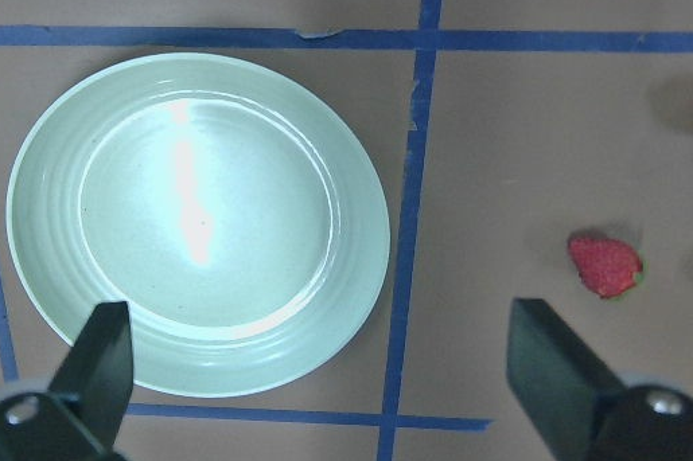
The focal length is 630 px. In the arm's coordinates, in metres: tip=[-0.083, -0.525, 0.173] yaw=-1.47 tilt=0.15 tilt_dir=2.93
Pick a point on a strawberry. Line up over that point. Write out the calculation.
Strawberry: pixel (607, 264)
Spot straight below the gripper: (317, 130)
Error right in the picture ≈ 0.146 m
Error up in the picture ≈ -0.069 m
Picture right, in the arm's axes = (cos(yaw), sin(yaw)) = (cos(-1.47), sin(-1.47)) = (0.101, -0.995)
Picture up, in the arm's axes = (-sin(yaw), cos(yaw)) = (0.995, 0.101)
Move = error right × picture right + error up × picture up = 0.146 × (0.101, -0.995) + (-0.069) × (0.995, 0.101) = (-0.054, -0.152) m
New position = tip + move = (-0.083, -0.525) + (-0.054, -0.152) = (-0.137, -0.677) m
Length of the move = √((-0.054)² + (-0.152)²) = 0.161 m
Lined up before moving (within 0.02 m)? 0.161 ≥ 0.02, so no
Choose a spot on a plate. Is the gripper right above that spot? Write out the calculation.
Plate: pixel (189, 187)
Spot straight below the gripper: (317, 130)
Error right in the picture ≈ -0.068 m
Error up in the picture ≈ -0.034 m
Picture right, in the arm's axes = (cos(yaw), sin(yaw)) = (cos(-1.47), sin(-1.47)) = (0.101, -0.995)
Picture up, in the arm's axes = (-sin(yaw), cos(yaw)) = (0.995, 0.101)
Move = error right × picture right + error up × picture up = -0.068 × (0.101, -0.995) + (-0.034) × (0.995, 0.101) = (-0.041, 0.064) m
New position = tip + move = (-0.083, -0.525) + (-0.041, 0.064) = (-0.124, -0.461) m
Length of the move = √((-0.041)² + 0.064²) = 0.076 m
Lined up (within 0.02 m)? 0.076 ≥ 0.02, so no
